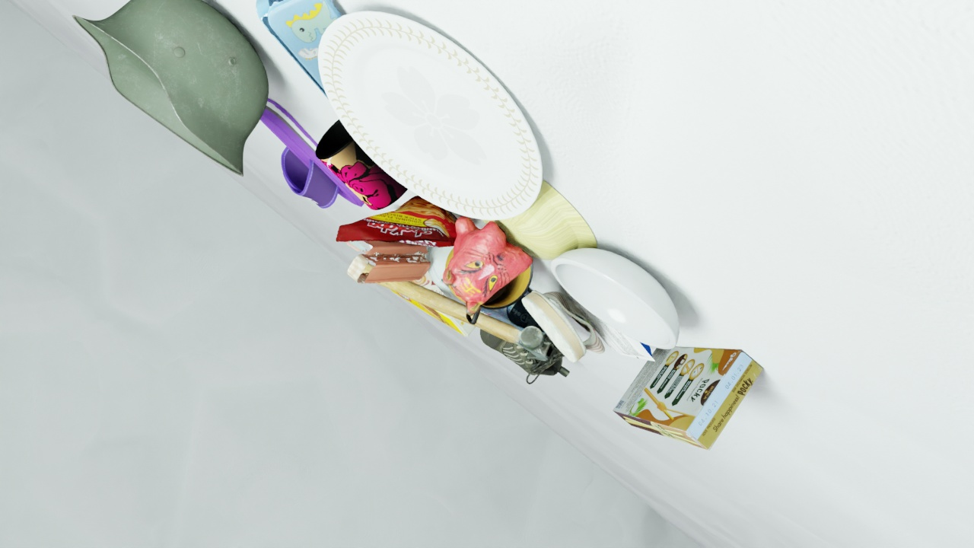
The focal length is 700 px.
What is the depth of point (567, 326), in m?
0.893
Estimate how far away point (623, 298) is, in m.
0.693
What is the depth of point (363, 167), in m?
0.822
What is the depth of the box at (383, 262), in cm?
95.4
